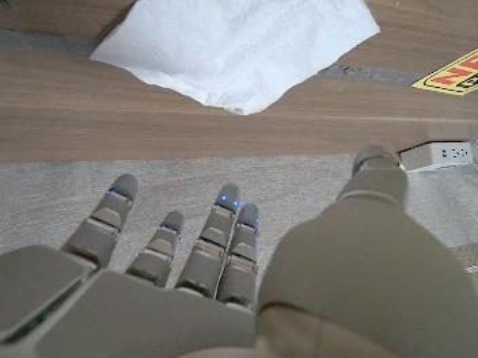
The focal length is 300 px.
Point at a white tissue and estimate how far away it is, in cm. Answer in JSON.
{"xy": [235, 29], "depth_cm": 19.3}
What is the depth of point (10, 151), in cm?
35.4
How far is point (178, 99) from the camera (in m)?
0.289
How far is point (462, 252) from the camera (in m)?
0.710
